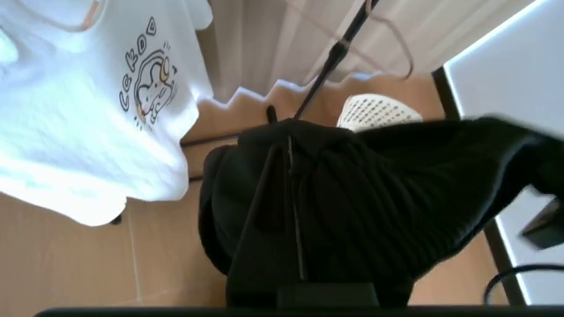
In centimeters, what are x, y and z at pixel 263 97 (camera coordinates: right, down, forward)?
(-8.2, -30.3, 144.6)

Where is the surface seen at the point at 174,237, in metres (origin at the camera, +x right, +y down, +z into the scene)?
(-0.457, 0.343, 1.232)

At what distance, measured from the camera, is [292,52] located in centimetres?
119.4

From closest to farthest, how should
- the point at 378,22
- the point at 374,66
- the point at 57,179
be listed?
the point at 57,179 < the point at 378,22 < the point at 374,66

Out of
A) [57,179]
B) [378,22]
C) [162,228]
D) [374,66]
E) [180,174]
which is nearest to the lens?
[57,179]

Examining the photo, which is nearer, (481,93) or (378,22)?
(378,22)

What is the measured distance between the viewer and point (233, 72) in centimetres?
119.1

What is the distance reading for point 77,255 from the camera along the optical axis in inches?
45.34

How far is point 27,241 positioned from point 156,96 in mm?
1003

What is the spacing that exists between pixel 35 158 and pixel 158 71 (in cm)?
33.5

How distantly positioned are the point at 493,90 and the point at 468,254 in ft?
2.67

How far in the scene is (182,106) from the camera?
2.695 feet

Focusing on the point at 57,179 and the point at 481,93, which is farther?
the point at 481,93

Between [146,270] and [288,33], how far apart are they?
109.0cm

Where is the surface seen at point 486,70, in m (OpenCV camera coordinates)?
(0.976, -0.414, 1.347)

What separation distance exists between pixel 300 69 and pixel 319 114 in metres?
0.28

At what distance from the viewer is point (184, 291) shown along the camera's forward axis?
119.3cm

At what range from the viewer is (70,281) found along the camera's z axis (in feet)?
3.70

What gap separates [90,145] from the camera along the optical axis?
1.337ft

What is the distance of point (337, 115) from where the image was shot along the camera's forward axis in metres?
1.50

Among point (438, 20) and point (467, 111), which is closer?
point (438, 20)

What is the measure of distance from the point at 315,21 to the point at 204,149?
0.72m

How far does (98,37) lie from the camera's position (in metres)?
0.37
